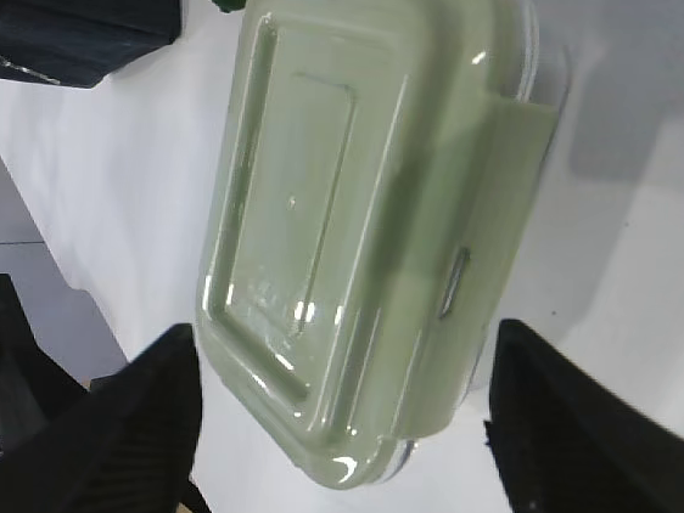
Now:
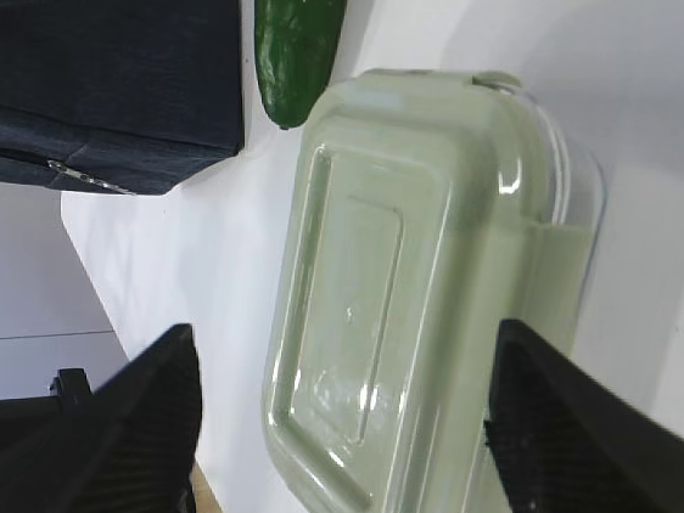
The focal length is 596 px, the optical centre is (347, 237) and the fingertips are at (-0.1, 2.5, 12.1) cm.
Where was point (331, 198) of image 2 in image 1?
[276, 78]
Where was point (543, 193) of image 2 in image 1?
[510, 65]
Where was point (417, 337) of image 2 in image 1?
[364, 225]
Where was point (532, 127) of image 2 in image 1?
out of view
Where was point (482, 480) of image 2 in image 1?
[422, 369]
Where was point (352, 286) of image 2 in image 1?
[296, 173]
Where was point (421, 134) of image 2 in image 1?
out of view
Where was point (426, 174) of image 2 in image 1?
[384, 44]
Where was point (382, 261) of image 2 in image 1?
[330, 145]
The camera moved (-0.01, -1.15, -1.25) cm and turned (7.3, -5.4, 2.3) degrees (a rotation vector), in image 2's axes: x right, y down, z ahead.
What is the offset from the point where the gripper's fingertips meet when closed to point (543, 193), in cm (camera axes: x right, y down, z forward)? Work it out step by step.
In image 1: (510, 65)
Lens distortion: small
With the camera's turn undone = (510, 65) rotated by (-7.3, 5.4, -2.3) degrees = (561, 133)
Disparity in y = 133 − 193 = -60 px
Pixels from centre = 133 − 237 = -104 px
Depth = (focal length × move down − pixels from centre × move ahead) / disparity = (596 × (-1.15) − (-104) × (-1.25)) / (-60) = (-685.4 − 130) / (-60) = -815.4 / (-60) = 13.6 cm
Right of the camera = (x − centre x) × depth / focal length = (543 − 347) × 13.6 / 596 = 4.5 cm
Down from the camera = (y − centre y) × depth / focal length = (193 − 237) × 13.6 / 596 = -1.0 cm
From the fingertips = (right, down, depth) − fingertips = (4.5, -1.0, 13.6) − (-0.1, 2.5, 12.1) = (4.6, -3.5, 1.5) cm
Would closing now pinch that exact spot? no
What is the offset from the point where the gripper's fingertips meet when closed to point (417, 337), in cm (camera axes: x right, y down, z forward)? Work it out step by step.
In image 1: (364, 225)
Lens distortion: small
With the camera's turn undone = (364, 225) rotated by (-7.3, 5.4, -2.3) degrees = (422, 300)
Disparity in y = 300 − 337 = -37 px
Pixels from centre = 300 − 237 = 63 px
Depth = (focal length × move down − pixels from centre × move ahead) / disparity = (596 × (-1.15) − 63 × (-1.25)) / (-37) = (-685.4 − (-78.75)) / (-37) = -606.65 / (-37) = 16.4 cm
Right of the camera = (x − centre x) × depth / focal length = (417 − 347) × 16.4 / 596 = 1.9 cm
Down from the camera = (y − centre y) × depth / focal length = (337 − 237) × 16.4 / 596 = 2.8 cm
From the fingertips = (right, down, depth) − fingertips = (1.9, 2.8, 16.4) − (-0.1, 2.5, 12.1) = (2.0, 0.3, 4.3) cm
Would closing now pinch that exact spot? no
